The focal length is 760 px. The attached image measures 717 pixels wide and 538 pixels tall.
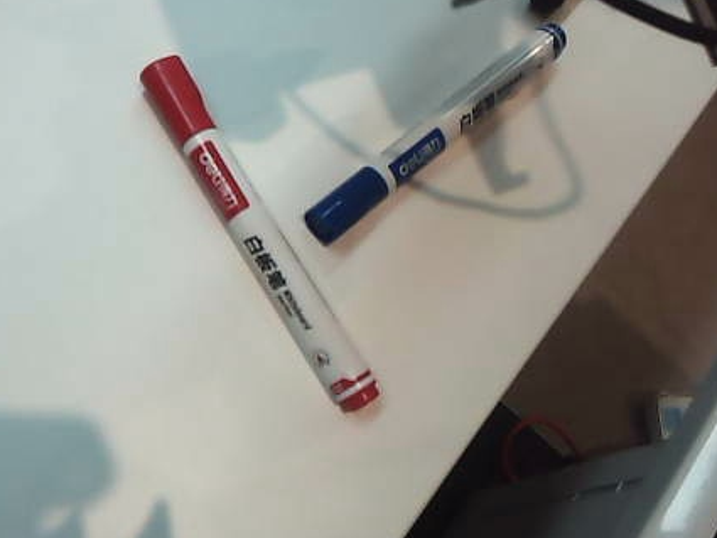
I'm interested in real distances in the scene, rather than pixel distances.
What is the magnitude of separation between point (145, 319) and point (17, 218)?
0.055m

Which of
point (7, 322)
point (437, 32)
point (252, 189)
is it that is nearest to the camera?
point (7, 322)

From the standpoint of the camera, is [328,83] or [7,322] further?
[328,83]

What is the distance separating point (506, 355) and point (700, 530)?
104 millimetres

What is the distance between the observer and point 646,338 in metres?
1.176

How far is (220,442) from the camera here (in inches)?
10.02

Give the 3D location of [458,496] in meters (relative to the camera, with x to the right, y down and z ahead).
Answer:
(0.116, 0.267, 0.893)

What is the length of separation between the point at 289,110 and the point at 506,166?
0.093m

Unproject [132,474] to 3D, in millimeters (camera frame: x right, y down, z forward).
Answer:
(-73, 67, 243)

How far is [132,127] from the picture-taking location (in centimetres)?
27.9

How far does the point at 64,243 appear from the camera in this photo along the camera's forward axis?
0.259 meters

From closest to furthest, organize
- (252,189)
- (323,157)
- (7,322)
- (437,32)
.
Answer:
(7,322) < (252,189) < (323,157) < (437,32)

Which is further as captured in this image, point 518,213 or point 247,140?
point 518,213

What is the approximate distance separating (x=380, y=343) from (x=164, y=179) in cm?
9.9

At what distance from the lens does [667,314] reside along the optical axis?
47.19 inches

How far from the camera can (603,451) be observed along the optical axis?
1.099 m

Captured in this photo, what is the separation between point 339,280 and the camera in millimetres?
285

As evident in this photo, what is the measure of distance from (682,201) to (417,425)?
1123 millimetres

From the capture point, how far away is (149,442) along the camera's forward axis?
24.7 cm

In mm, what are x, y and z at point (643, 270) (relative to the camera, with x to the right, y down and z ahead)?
(438, 4, 1209)

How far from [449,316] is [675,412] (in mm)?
926

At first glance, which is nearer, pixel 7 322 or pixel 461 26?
pixel 7 322

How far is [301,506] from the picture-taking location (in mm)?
256
